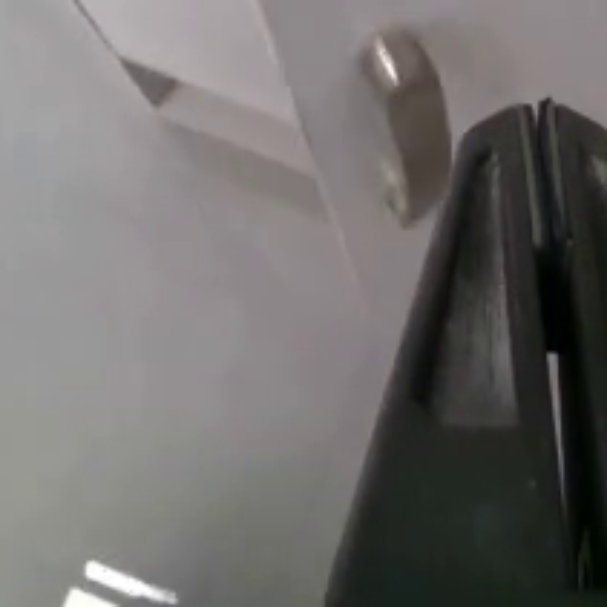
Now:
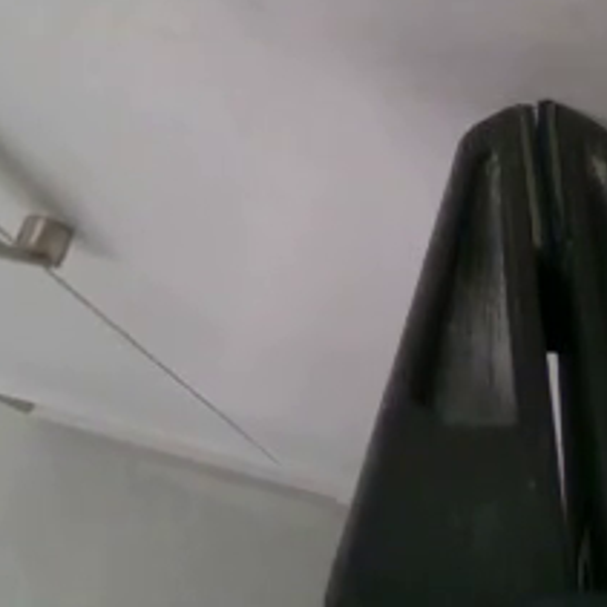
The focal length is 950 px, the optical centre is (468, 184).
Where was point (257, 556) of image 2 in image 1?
[343, 248]
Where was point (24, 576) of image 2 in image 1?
[143, 236]
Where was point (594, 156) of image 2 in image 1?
on the gripper
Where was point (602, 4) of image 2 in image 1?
out of view
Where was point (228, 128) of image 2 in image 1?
out of view
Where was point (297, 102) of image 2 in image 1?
out of view
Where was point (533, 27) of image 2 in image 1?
out of view
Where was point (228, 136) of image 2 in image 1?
out of view
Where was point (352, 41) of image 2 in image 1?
out of view
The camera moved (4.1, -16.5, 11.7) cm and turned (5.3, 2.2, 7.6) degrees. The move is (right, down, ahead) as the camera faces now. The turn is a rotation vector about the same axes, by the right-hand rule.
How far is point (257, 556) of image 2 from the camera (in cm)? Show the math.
Match in image 1: (343, 248)
Lens distortion: small
Without the rotation = (343, 248) rotated by (-5.3, -2.2, -7.6) degrees = (320, 356)
Shift in y = 356 - 556 = -200 px
Pixels from centre = 356 - 184 = 172 px
Depth = (focal length * move down - pixels from centre * move ahead) / shift = (950 * (-16.5) - 172 * 11.7) / (-200) = (-15675 - 2012.4) / (-200) = -17687.4 / (-200) = 88.4 cm
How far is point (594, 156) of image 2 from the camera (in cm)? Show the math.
Match in image 1: it moves with the camera, so can't triangulate
Estimated depth ~ 12.0 cm
